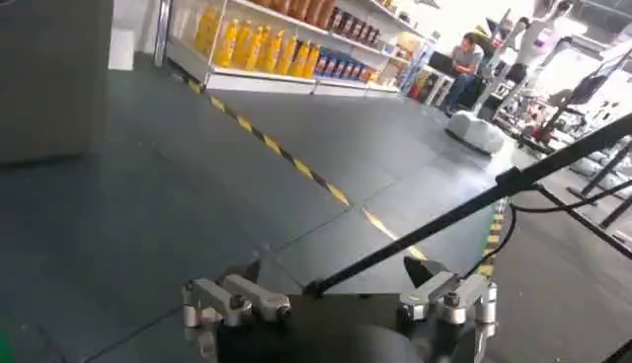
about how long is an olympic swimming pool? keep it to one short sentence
an olympic swimming pool is 50 meters long.

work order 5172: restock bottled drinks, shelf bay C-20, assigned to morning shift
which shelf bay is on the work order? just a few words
shelf bay C-20

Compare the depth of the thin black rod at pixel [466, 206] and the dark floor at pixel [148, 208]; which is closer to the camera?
The nearer one is the thin black rod.

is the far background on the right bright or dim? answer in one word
bright

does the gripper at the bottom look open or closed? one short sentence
it looks open, with its two sides spread well apart.

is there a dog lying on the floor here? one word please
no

